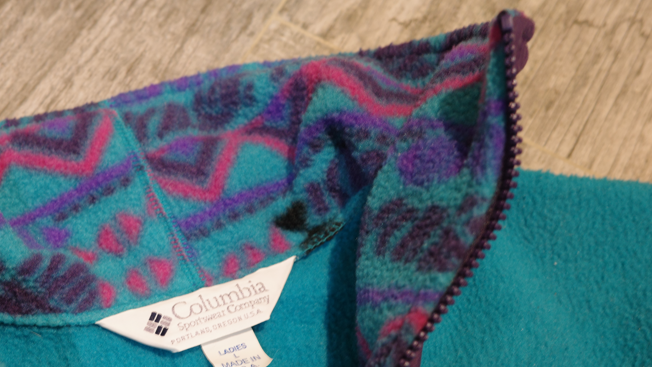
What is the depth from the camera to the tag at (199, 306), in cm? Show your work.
Opposite edges: (96, 323), (295, 257)
Physical span parallel to the image plane ~ 7.1 cm
Span in pixels = sqrt((295 - 96)**2 + (323 - 257)**2) = 210 px
Focal length ~ 1030 px
Distance from the camera = focal length * physical span / span in pixels = 1030 * 7.1 / 210 = 34.8 cm
